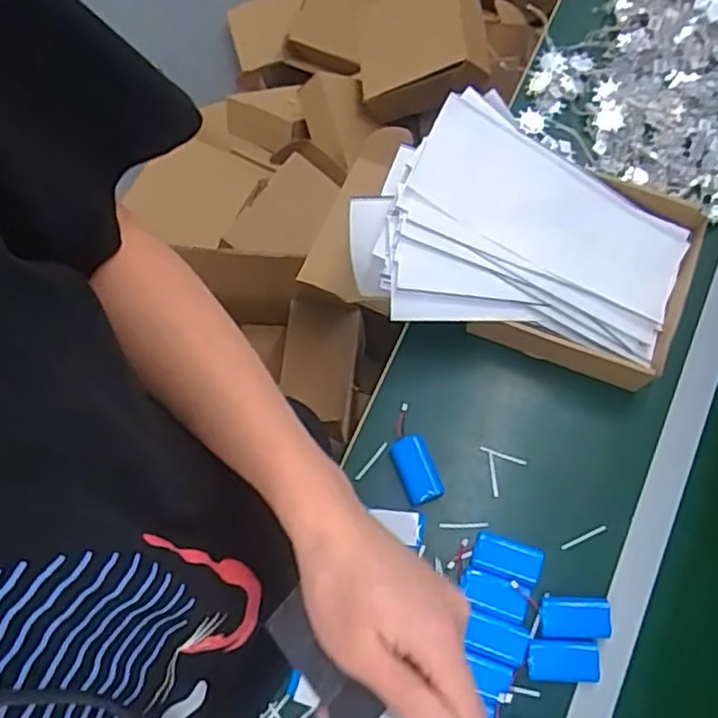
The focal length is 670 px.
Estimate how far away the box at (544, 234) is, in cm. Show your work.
Opposite edges: (352, 204), (680, 281)
True span ~ 35.1 cm
Apparent span = sqrt((680 - 352)**2 + (281 - 204)**2) = 337 px
Distance = focal length * true span / apparent span = 670 * 35.1 / 337 = 69.8 cm
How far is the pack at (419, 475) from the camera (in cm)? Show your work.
Opposite edges: (401, 437), (429, 502)
True span ~ 7.4 cm
Apparent span = sqrt((429 - 401)**2 + (502 - 437)**2) = 71 px
Distance = focal length * true span / apparent span = 670 * 7.4 / 71 = 69.8 cm
